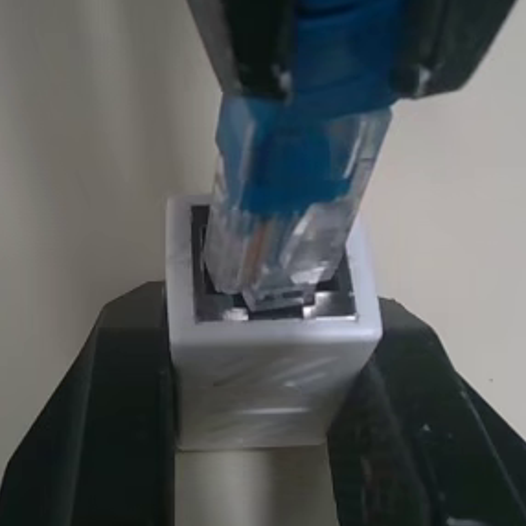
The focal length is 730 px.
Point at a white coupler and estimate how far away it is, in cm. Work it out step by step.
Location: (269, 350)
Edges: (169, 324), (380, 316)
Apparent size = sqrt((380 - 169)^2 + (324 - 316)^2) = 211 px
Real size ≈ 2.1 cm
Depth = focal length * real size / apparent size = 730 * 2.1 / 211 = 7.3 cm
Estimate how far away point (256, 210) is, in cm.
6.1
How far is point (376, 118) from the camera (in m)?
0.056
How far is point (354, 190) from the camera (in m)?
0.061
